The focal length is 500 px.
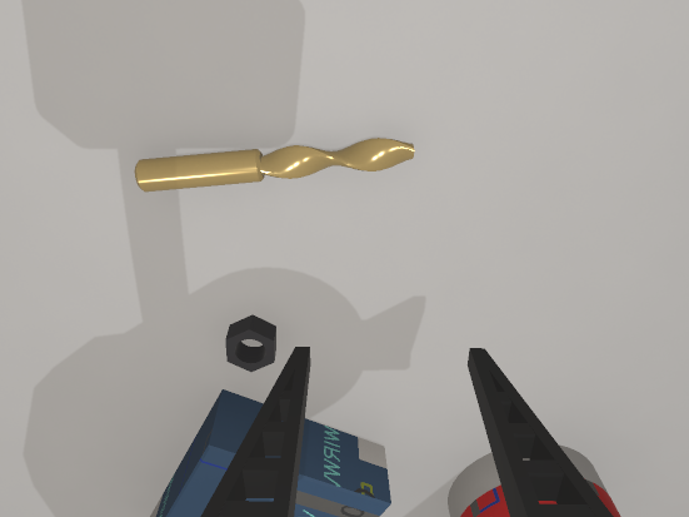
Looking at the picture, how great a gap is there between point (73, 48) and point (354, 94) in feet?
0.243

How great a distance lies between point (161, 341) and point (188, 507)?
0.060m

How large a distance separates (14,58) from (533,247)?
0.158 metres

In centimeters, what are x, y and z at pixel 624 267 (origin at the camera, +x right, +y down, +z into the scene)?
(9.4, 0.3, 16.7)

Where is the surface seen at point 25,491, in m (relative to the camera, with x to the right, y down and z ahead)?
(-0.134, 0.098, 0.215)

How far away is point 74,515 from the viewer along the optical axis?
0.223m

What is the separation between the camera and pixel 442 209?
155mm

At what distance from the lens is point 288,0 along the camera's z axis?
0.125 meters

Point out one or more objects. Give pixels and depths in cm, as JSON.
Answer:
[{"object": "nut", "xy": [246, 352], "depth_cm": 17.6}, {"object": "box", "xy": [324, 493], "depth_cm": 17.9}]

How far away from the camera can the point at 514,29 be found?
0.129m

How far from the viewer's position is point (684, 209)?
0.157 meters

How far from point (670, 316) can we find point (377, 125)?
127 mm

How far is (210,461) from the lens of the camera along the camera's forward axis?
0.555 ft

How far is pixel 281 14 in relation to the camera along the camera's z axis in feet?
0.414

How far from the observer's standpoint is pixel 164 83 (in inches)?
5.27
